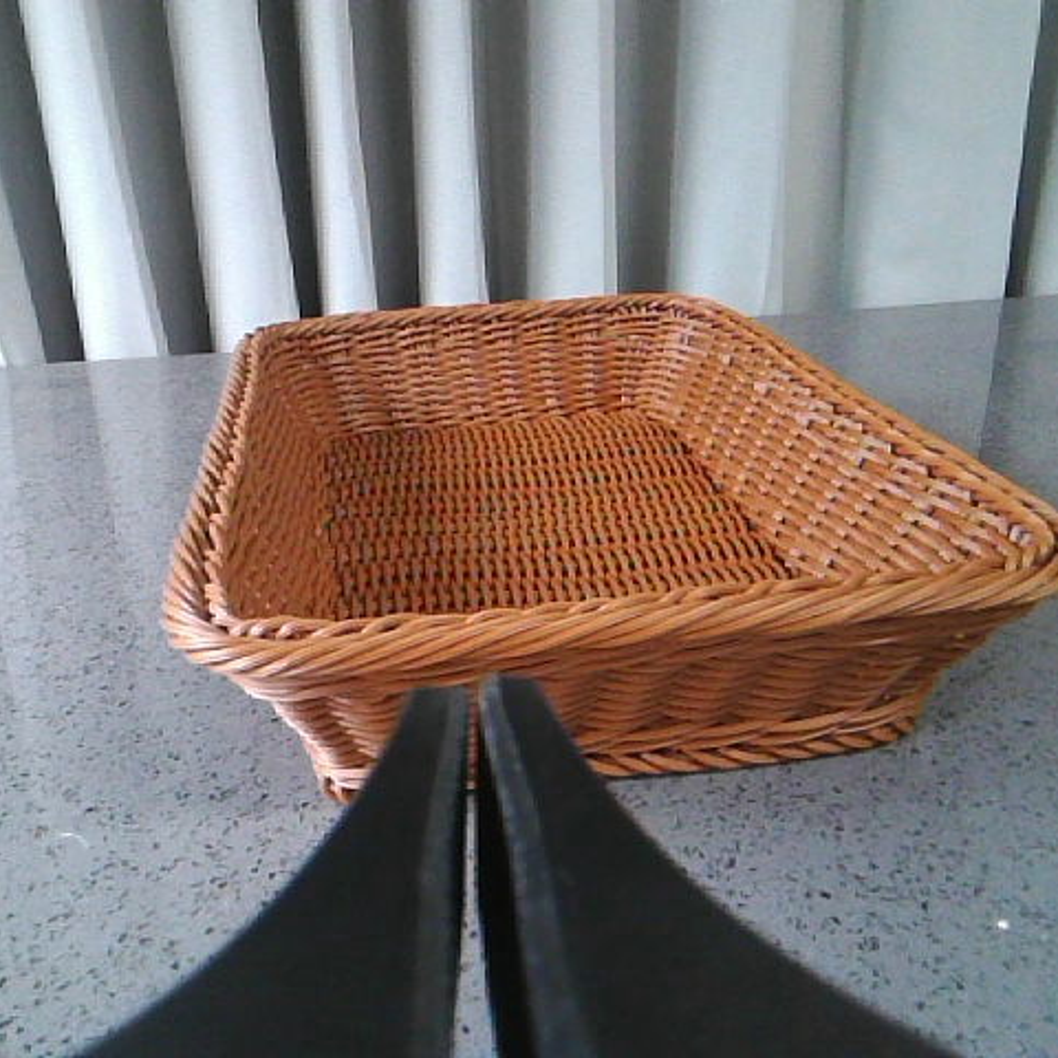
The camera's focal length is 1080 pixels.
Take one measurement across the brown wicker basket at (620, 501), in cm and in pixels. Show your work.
Physical size ≈ 24.1 cm
Edges: (174, 568), (1044, 503)
Size in pixels = √((1044 - 174)² + (568 - 503)²) = 872 px
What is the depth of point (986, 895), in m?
0.263
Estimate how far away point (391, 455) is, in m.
0.522
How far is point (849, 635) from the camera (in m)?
0.269
